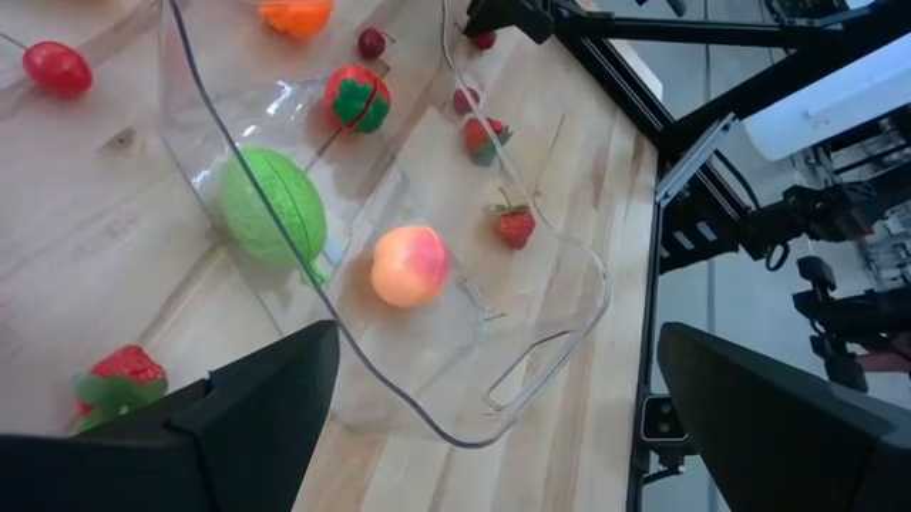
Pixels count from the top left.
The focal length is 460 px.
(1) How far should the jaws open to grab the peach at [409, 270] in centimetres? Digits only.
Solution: 5.0
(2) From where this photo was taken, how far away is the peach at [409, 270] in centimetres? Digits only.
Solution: 28.6
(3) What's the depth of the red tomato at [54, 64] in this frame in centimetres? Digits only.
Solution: 22.2
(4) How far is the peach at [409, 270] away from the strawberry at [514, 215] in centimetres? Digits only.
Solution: 14.5
